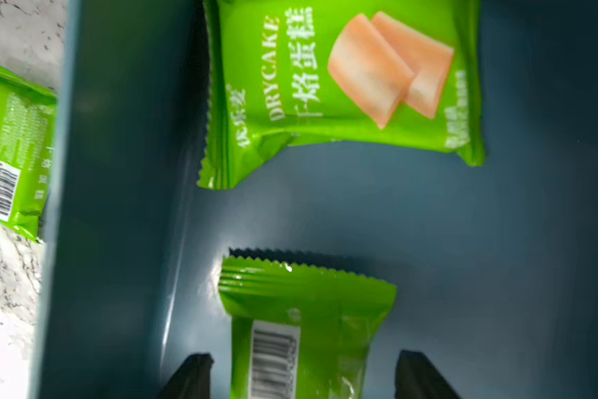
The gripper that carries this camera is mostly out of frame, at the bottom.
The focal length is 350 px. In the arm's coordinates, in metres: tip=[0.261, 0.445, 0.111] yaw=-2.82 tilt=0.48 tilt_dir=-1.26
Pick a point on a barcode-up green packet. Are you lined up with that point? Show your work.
Barcode-up green packet: pixel (296, 371)
Going straight down, the gripper lands at: (297, 360)
Offset right in the picture ≈ 0.000 m
Offset up in the picture ≈ -0.003 m
Picture right, in the arm's axes = (cos(yaw), sin(yaw)) = (cos(-2.82), sin(-2.82)) = (-0.949, -0.316)
Picture up, in the arm's axes = (-sin(yaw), cos(yaw)) = (0.316, -0.949)
Move = offset right · picture right + offset up · picture up = 0.000 · (-0.949, -0.316) + (-0.003) · (0.316, -0.949) = (-0.001, 0.003) m
Target = tip + move = (0.261, 0.445) + (-0.001, 0.003) = (0.260, 0.448) m
Distance to move = √((-0.001)² + 0.003²) = 0.003 m
Lined up (within 0.02 m)? 0.003 < 0.02, so yes
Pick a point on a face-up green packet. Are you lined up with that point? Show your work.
Face-up green packet: pixel (345, 67)
Going straight down, the gripper lands at: (297, 360)
Offset right in the picture ≈ 0.011 m
Offset up in the picture ≈ 0.077 m
Picture right, in the arm's axes = (cos(yaw), sin(yaw)) = (cos(-2.82), sin(-2.82)) = (-0.949, -0.316)
Picture up, in the arm's axes = (-sin(yaw), cos(yaw)) = (0.316, -0.949)
Move = offset right · picture right + offset up · picture up = 0.011 · (-0.949, -0.316) + 0.077 · (0.316, -0.949) = (0.014, -0.077) m
Target = tip + move = (0.261, 0.445) + (0.014, -0.077) = (0.275, 0.368) m
Distance to move = √(0.014² + (-0.077)²) = 0.078 m
Lined up (within 0.02 m)? 0.078 ≥ 0.02, so no
